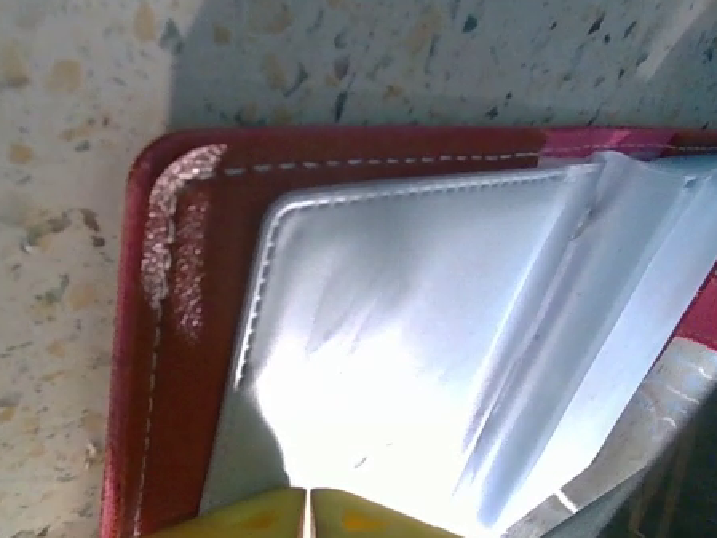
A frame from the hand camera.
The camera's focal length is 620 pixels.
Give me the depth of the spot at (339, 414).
About 8.8 centimeters from the camera.
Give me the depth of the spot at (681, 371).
About 23.0 centimeters from the camera.
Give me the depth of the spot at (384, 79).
About 6.9 centimeters from the camera.
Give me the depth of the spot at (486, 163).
About 8.3 centimeters from the camera.
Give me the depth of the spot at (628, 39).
About 9.6 centimeters from the camera.
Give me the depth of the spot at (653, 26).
About 9.9 centimeters from the camera.
